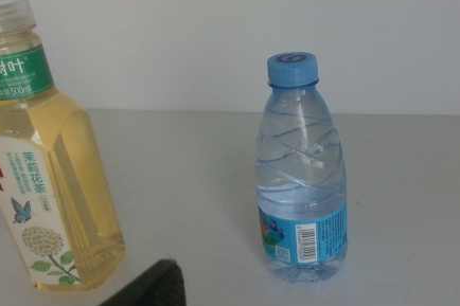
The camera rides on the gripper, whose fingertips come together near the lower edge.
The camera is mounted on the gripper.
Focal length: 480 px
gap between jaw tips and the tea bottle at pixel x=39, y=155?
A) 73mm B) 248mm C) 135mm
B

